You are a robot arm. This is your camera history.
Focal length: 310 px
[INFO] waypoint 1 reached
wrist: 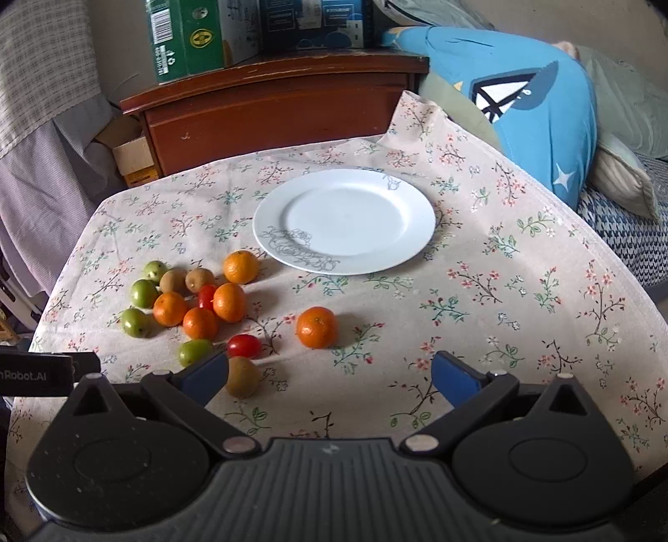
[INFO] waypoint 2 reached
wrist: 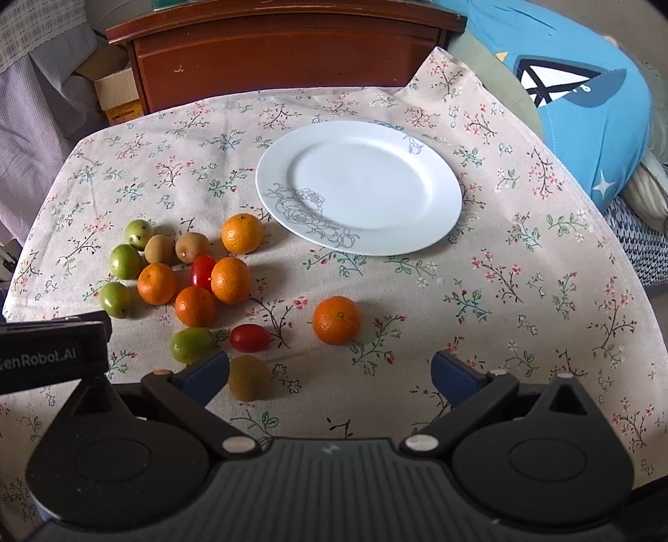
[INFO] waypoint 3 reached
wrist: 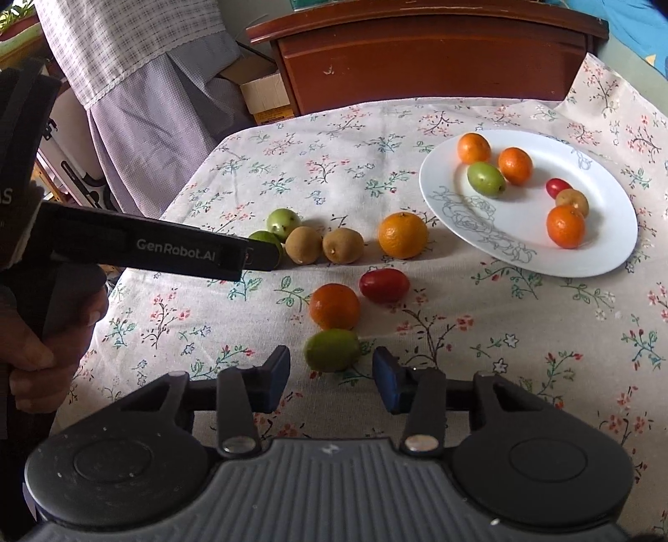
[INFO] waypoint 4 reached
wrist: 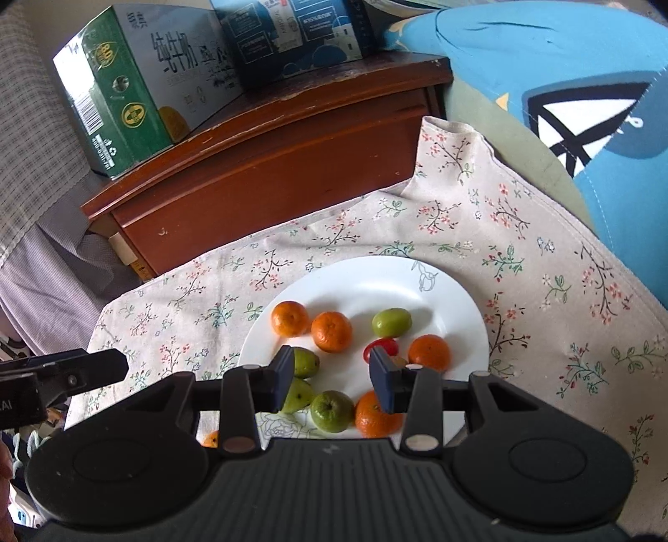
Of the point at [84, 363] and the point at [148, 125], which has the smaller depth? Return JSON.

{"value": "point at [84, 363]"}

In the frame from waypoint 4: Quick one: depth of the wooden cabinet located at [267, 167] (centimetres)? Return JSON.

{"value_cm": 34.0}

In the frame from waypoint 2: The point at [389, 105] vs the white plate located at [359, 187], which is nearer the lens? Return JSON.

{"value": "white plate located at [359, 187]"}

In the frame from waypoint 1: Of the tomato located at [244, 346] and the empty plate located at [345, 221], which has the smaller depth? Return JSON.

{"value": "tomato"}

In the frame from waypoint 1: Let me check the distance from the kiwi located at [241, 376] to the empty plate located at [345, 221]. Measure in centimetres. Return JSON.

{"value_cm": 21.2}

